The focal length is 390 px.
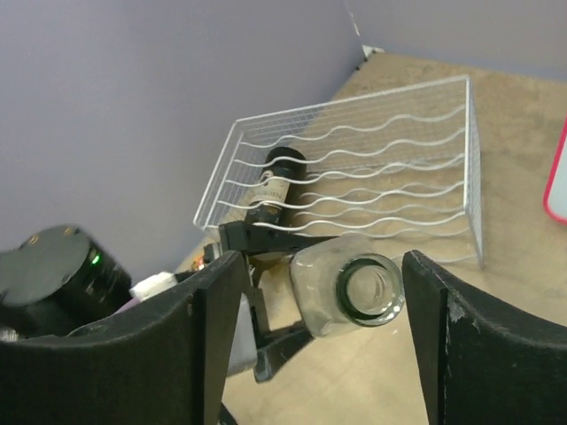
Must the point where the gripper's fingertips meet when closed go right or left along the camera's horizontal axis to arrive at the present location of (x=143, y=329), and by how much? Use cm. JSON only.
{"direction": "left", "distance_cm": 4.2}

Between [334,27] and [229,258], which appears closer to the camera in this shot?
[229,258]

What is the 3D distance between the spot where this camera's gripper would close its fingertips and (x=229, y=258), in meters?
0.036

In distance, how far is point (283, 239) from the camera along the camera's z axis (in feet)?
1.018

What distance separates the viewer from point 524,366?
0.055 m

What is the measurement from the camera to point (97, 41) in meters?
0.580

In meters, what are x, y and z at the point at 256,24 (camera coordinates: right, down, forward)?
(-0.047, -0.341, 0.710)

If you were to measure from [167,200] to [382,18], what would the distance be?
55.5 centimetres

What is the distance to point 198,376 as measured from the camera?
9.9 centimetres

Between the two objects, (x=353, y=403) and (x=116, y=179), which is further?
(x=116, y=179)

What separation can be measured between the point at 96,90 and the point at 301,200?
0.358 meters

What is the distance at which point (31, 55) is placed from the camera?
54.3 cm

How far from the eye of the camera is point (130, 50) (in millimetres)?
609

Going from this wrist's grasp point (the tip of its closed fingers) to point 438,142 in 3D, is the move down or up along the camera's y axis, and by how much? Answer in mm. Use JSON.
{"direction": "up", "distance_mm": 129}

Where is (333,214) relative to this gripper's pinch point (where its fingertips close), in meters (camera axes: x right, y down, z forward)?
(0.069, -0.014, 0.491)

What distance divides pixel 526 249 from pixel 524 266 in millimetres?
25

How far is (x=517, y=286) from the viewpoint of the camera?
43.8cm

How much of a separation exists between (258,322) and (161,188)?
47.5 cm

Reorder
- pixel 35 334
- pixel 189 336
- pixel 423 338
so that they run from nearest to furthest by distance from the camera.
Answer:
pixel 189 336
pixel 423 338
pixel 35 334

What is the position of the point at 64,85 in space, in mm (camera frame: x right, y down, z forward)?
(-306, -178, 577)

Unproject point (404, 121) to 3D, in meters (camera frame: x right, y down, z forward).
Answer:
(0.212, -0.159, 0.657)

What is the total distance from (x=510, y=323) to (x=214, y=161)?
726mm

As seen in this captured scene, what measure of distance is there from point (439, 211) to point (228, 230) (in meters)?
0.383

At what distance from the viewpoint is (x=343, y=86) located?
35.05 inches

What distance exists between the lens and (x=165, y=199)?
73.5 centimetres

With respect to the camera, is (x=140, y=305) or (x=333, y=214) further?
(x=333, y=214)

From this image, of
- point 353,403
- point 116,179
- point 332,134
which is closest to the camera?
point 353,403
